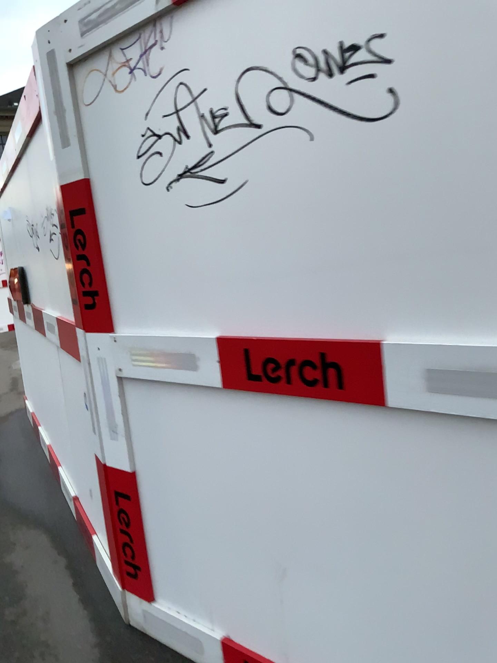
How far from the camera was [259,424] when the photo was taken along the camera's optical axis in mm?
1498

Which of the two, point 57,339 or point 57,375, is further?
point 57,375

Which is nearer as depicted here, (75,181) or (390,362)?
(390,362)

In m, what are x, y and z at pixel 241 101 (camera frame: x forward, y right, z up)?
(1.33, -0.02, 0.54)

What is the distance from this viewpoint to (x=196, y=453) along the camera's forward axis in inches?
66.5

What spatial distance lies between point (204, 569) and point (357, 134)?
1392 mm

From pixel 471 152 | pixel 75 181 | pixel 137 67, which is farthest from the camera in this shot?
pixel 75 181

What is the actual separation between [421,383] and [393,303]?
0.18m

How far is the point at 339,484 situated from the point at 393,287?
518mm

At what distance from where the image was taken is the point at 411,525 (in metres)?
1.25

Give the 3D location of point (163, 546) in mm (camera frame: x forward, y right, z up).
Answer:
(1896, -291, -767)

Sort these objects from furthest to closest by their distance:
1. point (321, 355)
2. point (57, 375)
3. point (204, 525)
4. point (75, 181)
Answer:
point (57, 375) → point (75, 181) → point (204, 525) → point (321, 355)

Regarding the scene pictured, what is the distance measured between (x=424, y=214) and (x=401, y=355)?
289 mm

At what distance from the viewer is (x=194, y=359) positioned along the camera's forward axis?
1602mm

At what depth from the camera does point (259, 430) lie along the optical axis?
1502 mm

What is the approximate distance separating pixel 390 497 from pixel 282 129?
89 cm

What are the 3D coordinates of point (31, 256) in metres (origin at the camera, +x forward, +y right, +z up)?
(3.67, -1.44, 0.45)

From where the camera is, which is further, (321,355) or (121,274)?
(121,274)

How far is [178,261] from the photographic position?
158 centimetres

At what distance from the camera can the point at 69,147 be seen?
1819 millimetres

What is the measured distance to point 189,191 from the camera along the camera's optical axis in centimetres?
150

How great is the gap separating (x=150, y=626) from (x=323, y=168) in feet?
5.70

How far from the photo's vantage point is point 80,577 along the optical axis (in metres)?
2.48
